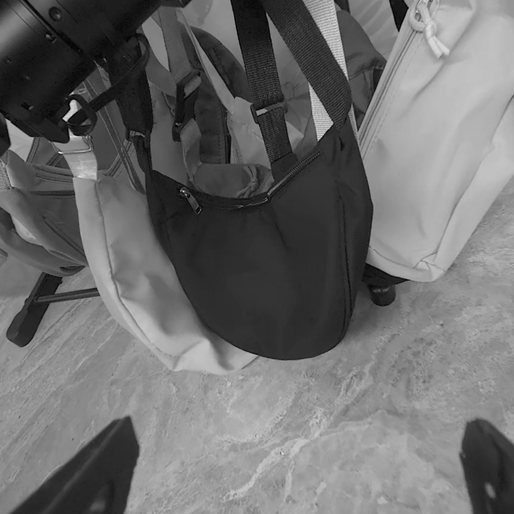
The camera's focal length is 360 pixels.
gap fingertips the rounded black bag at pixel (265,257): 24.5 cm.
